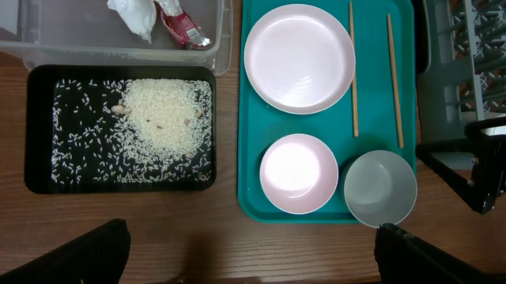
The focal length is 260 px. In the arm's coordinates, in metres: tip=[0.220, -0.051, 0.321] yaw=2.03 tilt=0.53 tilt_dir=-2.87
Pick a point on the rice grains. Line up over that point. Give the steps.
Rice grains: pixel (162, 114)
Spot straight below the gripper: (231, 176)
Gap right in the picture ≈ -0.112 m
Gap up in the picture ≈ 0.098 m
Picture right, in the arm's axes = (cos(yaw), sin(yaw)) = (cos(2.03), sin(2.03)) = (-0.443, 0.896)
Picture up, in the arm's axes = (-sin(yaw), cos(yaw)) = (-0.896, -0.443)
Move = gap right × picture right + gap up × picture up = -0.112 × (-0.443, 0.896) + 0.098 × (-0.896, -0.443) = (-0.038, -0.144) m
Target = tip + move = (0.220, -0.051) + (-0.038, -0.144) = (0.182, -0.195) m
Length of the move = √((-0.038)² + (-0.144)²) = 0.149 m
Lined up before moving (within 0.02 m)? 0.149 ≥ 0.02, so no
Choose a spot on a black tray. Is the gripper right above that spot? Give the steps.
Black tray: pixel (39, 126)
Spot straight below the gripper: (231, 176)
Gap right in the picture ≈ -0.289 m
Gap up in the picture ≈ 0.074 m
Picture right, in the arm's axes = (cos(yaw), sin(yaw)) = (cos(2.03), sin(2.03)) = (-0.443, 0.896)
Picture up, in the arm's axes = (-sin(yaw), cos(yaw)) = (-0.896, -0.443)
Move = gap right × picture right + gap up × picture up = -0.289 × (-0.443, 0.896) + 0.074 × (-0.896, -0.443) = (0.062, -0.292) m
Target = tip + move = (0.220, -0.051) + (0.062, -0.292) = (0.282, -0.343) m
Length of the move = √(0.062² + (-0.292)²) = 0.299 m
Lined up (within 0.02 m)? 0.299 ≥ 0.02, so no
